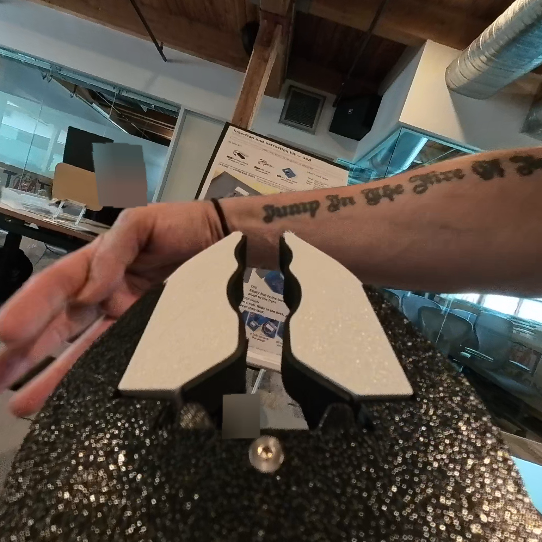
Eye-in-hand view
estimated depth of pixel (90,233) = 1.721 meters
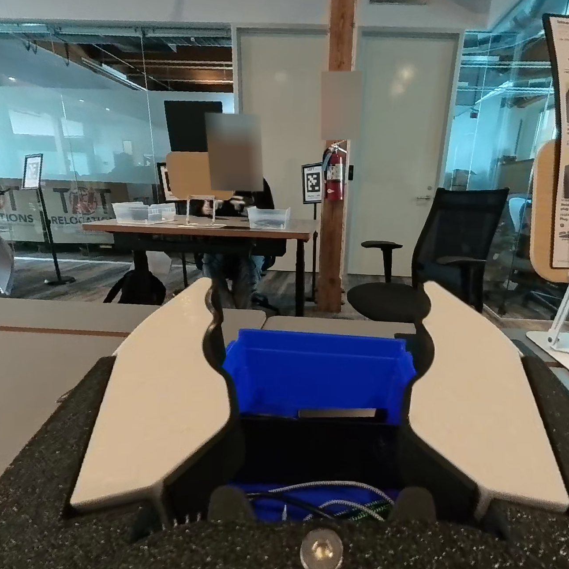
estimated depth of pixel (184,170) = 1.975 meters
